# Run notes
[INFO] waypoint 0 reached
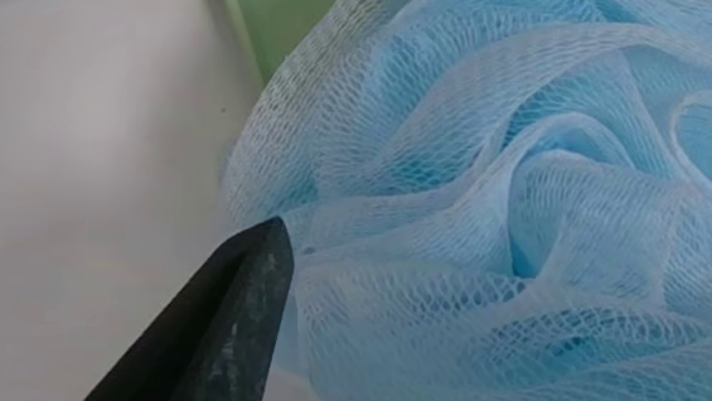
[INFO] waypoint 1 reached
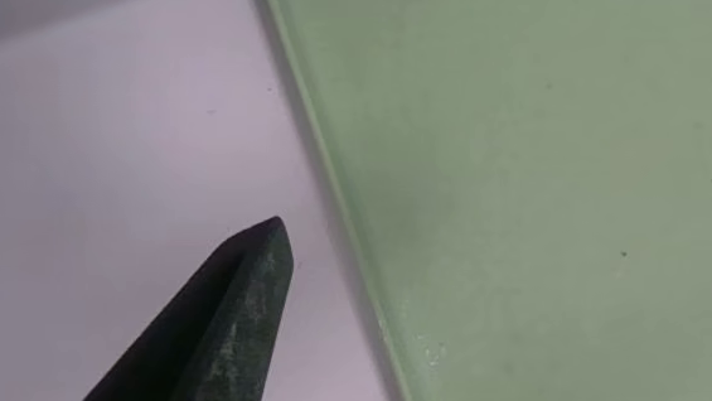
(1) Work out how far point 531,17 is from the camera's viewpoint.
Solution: Roughly 29.0 centimetres
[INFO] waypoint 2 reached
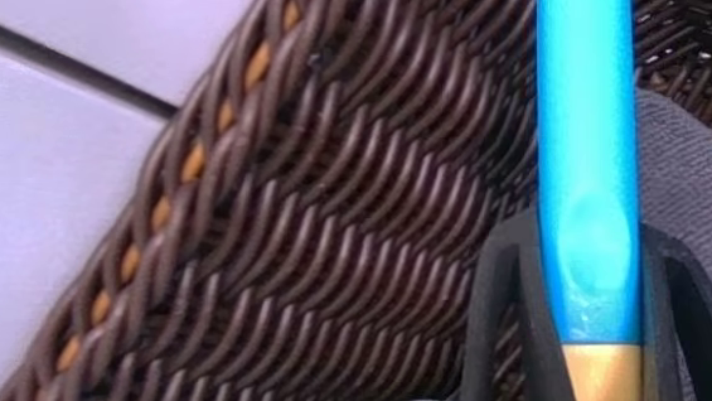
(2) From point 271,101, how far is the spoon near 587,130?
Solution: Roughly 6.0 centimetres
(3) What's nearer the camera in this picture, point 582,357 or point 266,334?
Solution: Point 582,357
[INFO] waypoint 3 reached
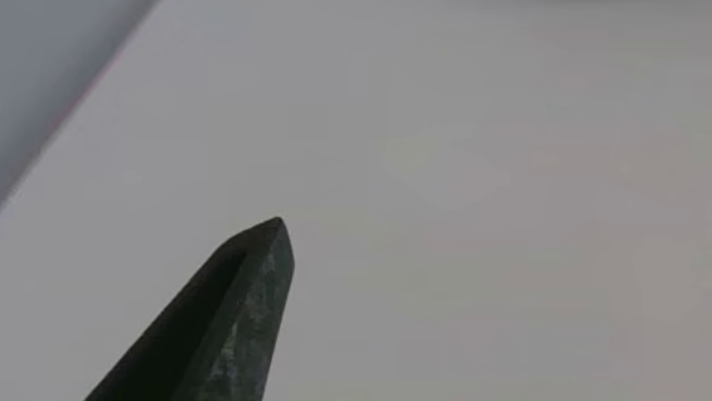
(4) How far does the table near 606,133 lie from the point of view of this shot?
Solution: Roughly 31.3 centimetres
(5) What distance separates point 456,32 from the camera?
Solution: Roughly 40.9 centimetres
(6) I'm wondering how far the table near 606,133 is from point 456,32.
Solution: Roughly 12.1 centimetres
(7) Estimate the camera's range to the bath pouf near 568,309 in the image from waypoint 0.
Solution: Roughly 11.2 centimetres
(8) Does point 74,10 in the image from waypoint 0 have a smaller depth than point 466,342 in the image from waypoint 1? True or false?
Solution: True
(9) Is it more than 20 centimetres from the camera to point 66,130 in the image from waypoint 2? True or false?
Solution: False
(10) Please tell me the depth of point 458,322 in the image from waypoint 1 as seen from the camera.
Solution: Roughly 28.2 centimetres
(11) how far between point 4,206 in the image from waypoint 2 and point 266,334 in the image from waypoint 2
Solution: Roughly 5.5 centimetres
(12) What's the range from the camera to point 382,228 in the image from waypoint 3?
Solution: Roughly 29.6 centimetres
